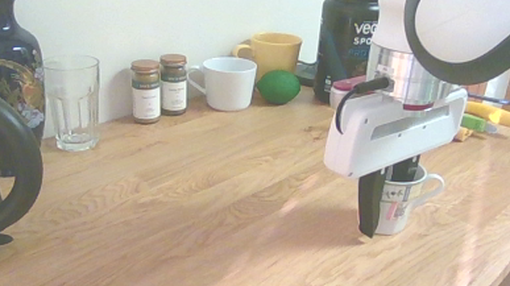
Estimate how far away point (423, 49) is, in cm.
39.2
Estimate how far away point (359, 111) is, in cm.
49.3
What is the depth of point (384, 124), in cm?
52.2
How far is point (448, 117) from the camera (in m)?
0.59
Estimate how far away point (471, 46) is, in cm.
36.6
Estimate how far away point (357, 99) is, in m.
0.50
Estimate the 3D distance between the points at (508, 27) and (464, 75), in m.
0.05
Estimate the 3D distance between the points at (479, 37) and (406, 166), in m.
0.26
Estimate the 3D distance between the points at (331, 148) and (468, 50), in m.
0.18
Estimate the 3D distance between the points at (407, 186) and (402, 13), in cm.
21.5
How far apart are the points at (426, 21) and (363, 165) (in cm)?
17.9
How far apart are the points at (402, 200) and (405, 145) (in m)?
0.09
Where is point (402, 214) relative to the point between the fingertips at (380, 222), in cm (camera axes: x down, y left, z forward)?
-0.9, -2.8, 0.3
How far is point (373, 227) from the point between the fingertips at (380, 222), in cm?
3.1
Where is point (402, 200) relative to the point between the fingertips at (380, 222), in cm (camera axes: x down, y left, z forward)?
-2.6, -2.5, -0.7
